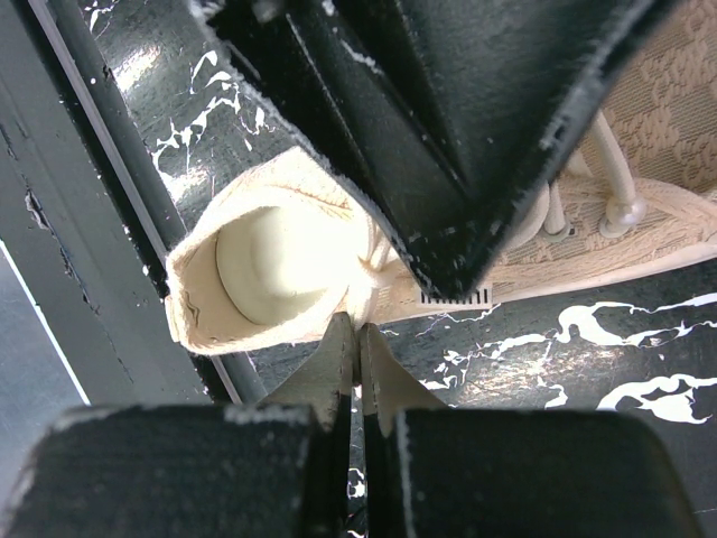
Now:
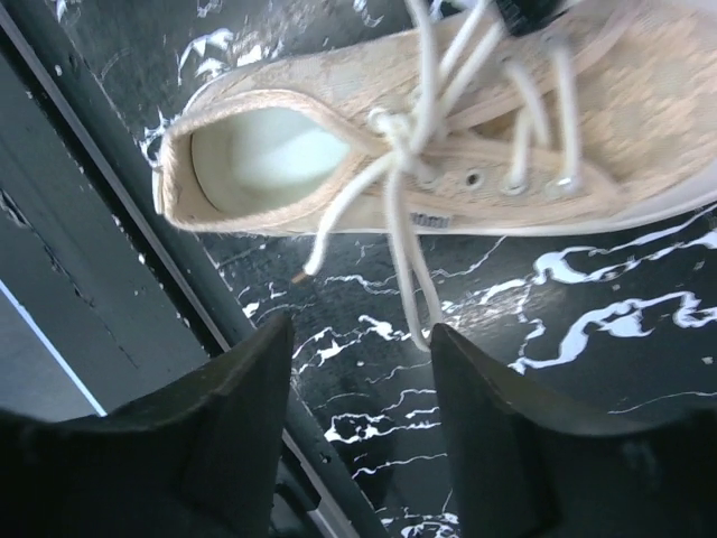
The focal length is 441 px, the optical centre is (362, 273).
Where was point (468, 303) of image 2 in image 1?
[477, 355]
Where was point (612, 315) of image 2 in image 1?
[655, 391]
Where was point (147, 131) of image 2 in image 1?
[159, 142]
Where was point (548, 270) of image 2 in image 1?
[574, 327]
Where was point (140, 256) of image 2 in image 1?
[144, 267]
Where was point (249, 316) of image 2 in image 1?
hidden
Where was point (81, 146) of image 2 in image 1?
[101, 153]
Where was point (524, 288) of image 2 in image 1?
[544, 345]
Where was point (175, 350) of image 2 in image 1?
[169, 369]
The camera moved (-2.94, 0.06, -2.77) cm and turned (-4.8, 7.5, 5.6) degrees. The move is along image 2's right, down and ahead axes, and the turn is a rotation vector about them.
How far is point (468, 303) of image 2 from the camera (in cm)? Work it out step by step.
Same point in image 1: (477, 355)
Lens distortion: small
With the camera's turn undone = (477, 355) rotated by (4.8, -7.5, -5.6) degrees = (422, 307)
Parallax in x = 422 − 468 = -46 px
Pixels from centre = 422 − 362 = 60 px
Depth = (focal length × move right − pixels from centre × move ahead) / parallax = (441 × (-2.94) − 60 × (-2.77)) / (-46) = (-1296.54 − (-166.2)) / (-46) = -1130.34 / (-46) = 24.6 cm
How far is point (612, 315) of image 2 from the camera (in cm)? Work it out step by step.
Same point in image 1: (655, 391)
Lens distortion: small
With the camera's turn undone = (655, 391) rotated by (4.8, -7.5, -5.6) degrees = (582, 321)
Parallax in x = 582 − 612 = -30 px
Pixels from centre = 582 − 362 = 220 px
Depth = (focal length × move right − pixels from centre × move ahead) / parallax = (441 × (-2.94) − 220 × (-2.77)) / (-30) = (-1296.54 − (-609.4)) / (-30) = -687.14 / (-30) = 22.9 cm
